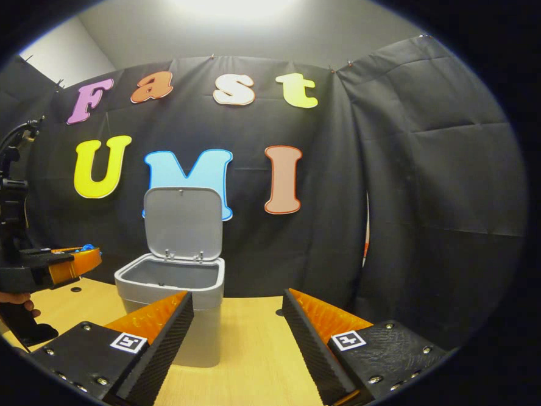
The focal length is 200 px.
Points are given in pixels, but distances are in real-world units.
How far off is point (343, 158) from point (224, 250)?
2.157 ft

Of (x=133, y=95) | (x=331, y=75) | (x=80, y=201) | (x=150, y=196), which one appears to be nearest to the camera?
(x=150, y=196)

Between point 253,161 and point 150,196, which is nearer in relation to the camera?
point 150,196

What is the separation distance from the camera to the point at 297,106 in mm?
794

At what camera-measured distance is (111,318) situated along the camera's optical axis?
1.145 ft

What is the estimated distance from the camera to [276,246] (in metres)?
0.788

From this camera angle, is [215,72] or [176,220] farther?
[215,72]

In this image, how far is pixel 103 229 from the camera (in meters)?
0.578

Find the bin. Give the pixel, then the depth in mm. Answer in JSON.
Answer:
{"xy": [170, 289], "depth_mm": 243}

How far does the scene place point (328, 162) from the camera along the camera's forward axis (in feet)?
2.649

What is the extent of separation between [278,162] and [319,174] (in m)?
0.191

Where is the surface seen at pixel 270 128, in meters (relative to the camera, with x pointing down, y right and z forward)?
(-0.349, 0.011, 0.762)

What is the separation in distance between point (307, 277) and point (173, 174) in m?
0.756

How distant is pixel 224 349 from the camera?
379 millimetres

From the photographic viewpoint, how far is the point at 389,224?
0.640 metres

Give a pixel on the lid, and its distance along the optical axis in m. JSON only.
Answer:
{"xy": [183, 223], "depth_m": 0.419}

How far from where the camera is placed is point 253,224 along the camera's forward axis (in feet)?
2.475

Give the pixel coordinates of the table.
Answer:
[247, 375]

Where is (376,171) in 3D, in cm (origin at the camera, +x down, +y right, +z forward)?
(-14.4, 43.5, 69.9)
